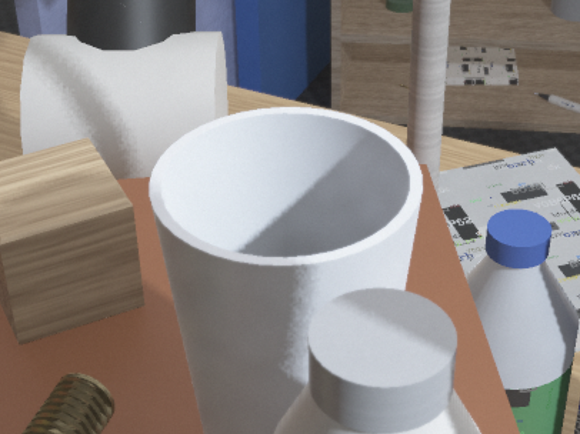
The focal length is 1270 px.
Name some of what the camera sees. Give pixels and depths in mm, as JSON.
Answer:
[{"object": "block", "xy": [56, 239], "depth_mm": 407}]

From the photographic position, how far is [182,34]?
2.386 feet

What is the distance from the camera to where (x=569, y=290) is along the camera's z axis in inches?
32.75

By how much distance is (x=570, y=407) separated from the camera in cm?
77.0

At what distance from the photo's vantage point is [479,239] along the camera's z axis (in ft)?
2.876

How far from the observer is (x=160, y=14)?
0.723 m

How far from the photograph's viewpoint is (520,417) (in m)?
0.641

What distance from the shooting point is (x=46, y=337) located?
0.429 metres

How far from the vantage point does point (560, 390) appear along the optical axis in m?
0.645
